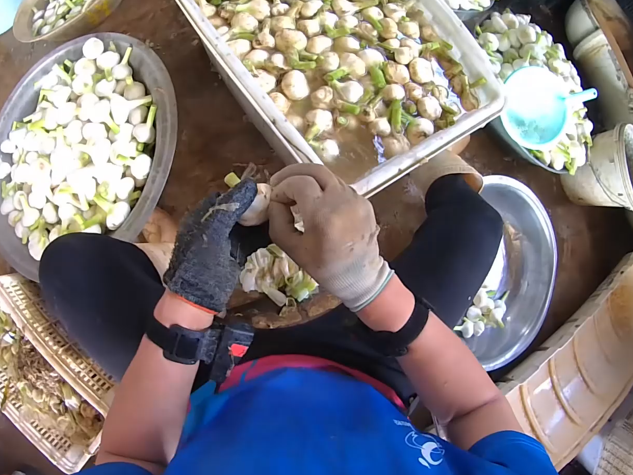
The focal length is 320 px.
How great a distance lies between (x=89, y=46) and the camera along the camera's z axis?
1.818ft

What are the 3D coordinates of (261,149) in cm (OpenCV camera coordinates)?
(-14.7, -24.2, 84.0)

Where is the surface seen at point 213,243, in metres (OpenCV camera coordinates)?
(-0.089, 0.004, 0.265)

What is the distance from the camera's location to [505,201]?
0.89m

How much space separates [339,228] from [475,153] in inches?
36.25

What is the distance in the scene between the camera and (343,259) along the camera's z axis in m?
0.27

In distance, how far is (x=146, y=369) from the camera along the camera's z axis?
0.25 m

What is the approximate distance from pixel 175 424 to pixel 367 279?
0.24m

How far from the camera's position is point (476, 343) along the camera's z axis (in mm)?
949

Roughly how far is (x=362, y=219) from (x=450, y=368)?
17.8cm

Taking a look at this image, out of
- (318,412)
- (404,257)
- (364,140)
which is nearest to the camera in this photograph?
(318,412)

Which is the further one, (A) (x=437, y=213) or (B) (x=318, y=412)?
(A) (x=437, y=213)

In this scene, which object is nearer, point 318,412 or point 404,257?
point 318,412

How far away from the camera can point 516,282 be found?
0.97m

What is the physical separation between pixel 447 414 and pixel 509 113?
788 millimetres

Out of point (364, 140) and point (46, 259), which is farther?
point (364, 140)

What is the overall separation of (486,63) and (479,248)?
0.44m

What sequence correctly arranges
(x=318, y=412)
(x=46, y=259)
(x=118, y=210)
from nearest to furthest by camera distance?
(x=318, y=412) → (x=46, y=259) → (x=118, y=210)

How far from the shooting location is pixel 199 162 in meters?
0.83

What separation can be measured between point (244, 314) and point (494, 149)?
3.183 feet

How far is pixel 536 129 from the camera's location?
74.6 cm

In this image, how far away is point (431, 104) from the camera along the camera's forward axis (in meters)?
0.59

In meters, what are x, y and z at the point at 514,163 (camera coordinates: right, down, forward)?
(0.735, -0.286, 0.991)
